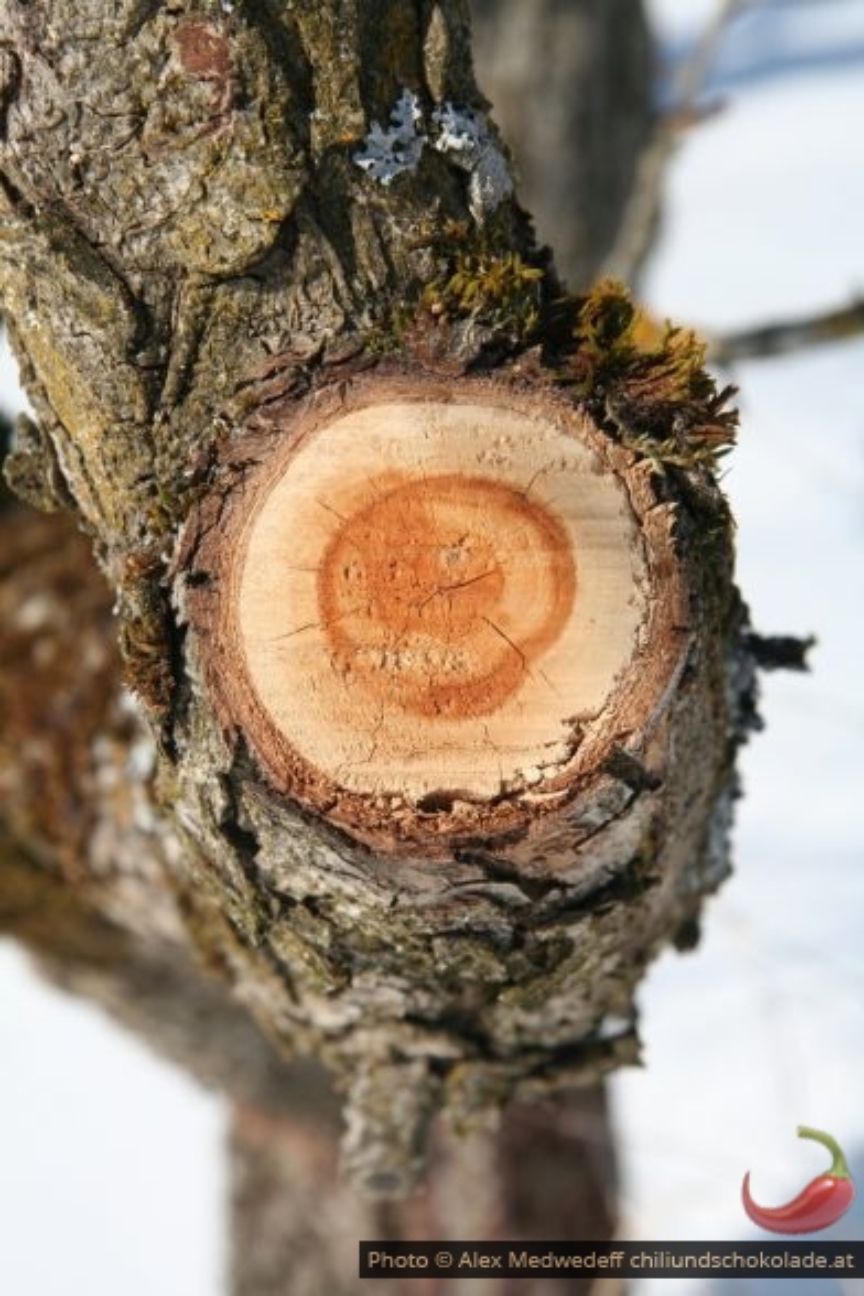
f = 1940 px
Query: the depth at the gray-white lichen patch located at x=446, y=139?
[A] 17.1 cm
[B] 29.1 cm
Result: [B] 29.1 cm
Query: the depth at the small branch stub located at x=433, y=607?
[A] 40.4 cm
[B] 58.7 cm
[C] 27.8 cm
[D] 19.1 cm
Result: [C] 27.8 cm
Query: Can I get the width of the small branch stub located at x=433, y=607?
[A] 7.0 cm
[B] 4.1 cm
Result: [A] 7.0 cm
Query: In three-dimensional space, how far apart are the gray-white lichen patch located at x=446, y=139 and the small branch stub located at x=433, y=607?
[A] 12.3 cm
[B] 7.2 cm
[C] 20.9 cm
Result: [B] 7.2 cm
